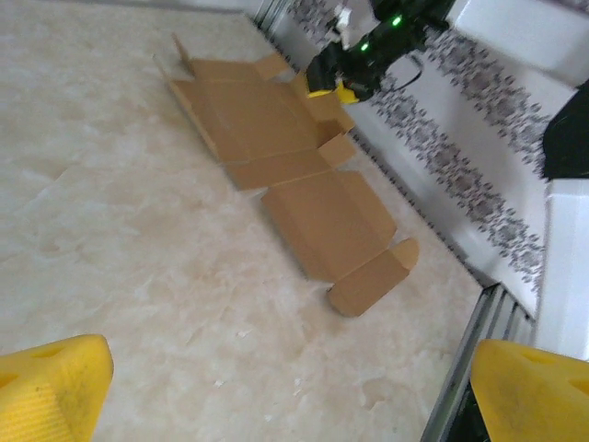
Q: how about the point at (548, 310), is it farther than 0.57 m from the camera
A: No
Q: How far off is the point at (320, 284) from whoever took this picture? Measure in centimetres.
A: 44.5 cm
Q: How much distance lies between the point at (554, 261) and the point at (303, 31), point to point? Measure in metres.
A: 0.644 m
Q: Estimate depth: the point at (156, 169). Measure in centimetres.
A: 40.8 cm
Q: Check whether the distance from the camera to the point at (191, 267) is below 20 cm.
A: No
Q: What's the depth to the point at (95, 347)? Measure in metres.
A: 0.087 m
